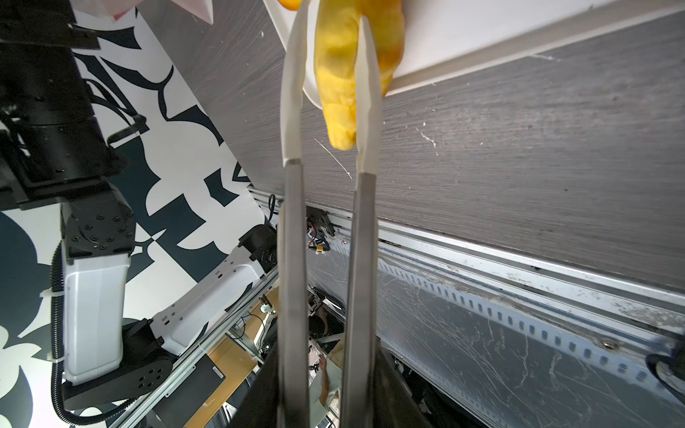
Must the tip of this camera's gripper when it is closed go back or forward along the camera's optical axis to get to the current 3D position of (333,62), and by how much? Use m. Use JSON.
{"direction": "forward", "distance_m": 0.046}

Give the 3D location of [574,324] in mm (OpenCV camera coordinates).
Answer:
(237, 97, 229)

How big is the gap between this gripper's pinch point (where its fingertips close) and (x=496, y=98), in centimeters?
18.9

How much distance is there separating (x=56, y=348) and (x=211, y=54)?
1.479 ft

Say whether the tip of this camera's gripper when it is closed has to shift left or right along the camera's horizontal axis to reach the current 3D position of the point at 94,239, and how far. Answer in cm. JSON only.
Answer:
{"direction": "left", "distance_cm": 26.3}

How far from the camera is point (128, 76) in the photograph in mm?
574

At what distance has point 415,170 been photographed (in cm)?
25.6

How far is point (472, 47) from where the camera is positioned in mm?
158

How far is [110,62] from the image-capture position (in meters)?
0.55

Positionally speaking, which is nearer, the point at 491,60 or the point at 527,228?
the point at 491,60

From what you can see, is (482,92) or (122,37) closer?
(482,92)

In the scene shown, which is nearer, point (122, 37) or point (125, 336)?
point (125, 336)

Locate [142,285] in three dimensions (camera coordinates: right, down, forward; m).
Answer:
(-0.507, 0.176, 0.655)

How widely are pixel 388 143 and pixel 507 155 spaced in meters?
0.11

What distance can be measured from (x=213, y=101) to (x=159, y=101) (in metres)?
0.20

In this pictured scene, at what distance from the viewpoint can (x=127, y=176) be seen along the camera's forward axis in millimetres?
600

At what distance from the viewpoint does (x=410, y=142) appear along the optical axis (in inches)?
9.37

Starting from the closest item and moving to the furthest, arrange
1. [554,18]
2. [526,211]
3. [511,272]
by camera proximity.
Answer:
[554,18] → [526,211] → [511,272]

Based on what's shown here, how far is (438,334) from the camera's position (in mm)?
449

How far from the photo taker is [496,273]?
262mm

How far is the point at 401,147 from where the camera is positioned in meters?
0.25

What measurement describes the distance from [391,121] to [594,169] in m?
0.15

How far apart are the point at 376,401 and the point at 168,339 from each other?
17.30 inches

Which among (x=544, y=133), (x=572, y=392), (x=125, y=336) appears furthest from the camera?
(x=125, y=336)

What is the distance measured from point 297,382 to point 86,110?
31.5 centimetres

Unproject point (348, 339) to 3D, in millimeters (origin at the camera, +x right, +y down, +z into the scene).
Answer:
(6, 34, 72)

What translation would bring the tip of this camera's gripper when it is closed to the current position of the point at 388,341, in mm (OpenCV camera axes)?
(180, 299, 617)
